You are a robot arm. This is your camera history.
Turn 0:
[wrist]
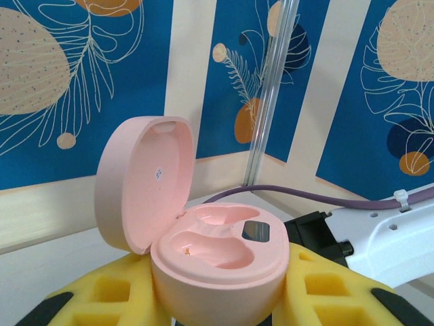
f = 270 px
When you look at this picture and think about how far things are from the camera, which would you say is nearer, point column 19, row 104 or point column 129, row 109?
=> point column 19, row 104
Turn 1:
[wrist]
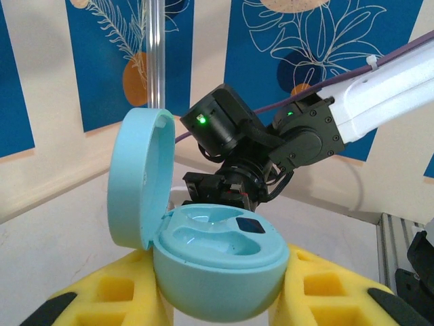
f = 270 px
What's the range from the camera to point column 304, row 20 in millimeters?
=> 626 millimeters
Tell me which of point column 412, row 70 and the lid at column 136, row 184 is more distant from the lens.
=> point column 412, row 70
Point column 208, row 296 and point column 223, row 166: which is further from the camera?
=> point column 223, row 166
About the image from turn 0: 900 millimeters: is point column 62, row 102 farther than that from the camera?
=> no
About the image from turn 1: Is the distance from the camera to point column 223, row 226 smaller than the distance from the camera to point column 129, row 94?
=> yes
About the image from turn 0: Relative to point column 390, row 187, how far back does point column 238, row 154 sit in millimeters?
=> 257 millimeters
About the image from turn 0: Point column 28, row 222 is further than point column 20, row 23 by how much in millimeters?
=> 118 millimeters
